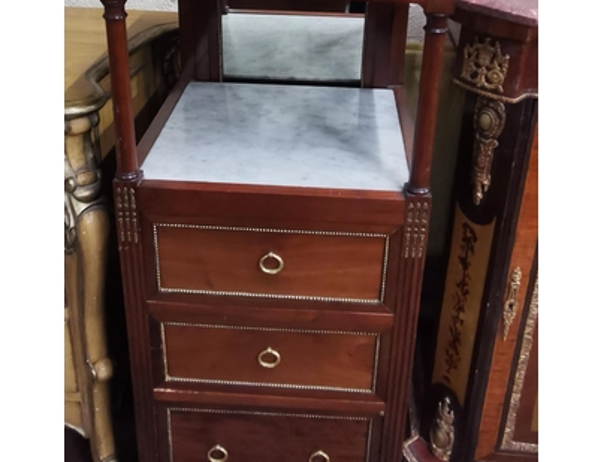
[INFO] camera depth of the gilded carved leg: 1.71 metres
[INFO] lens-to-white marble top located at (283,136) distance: 1.61 metres
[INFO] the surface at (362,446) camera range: 1.66 metres
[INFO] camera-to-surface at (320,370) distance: 1.60 metres
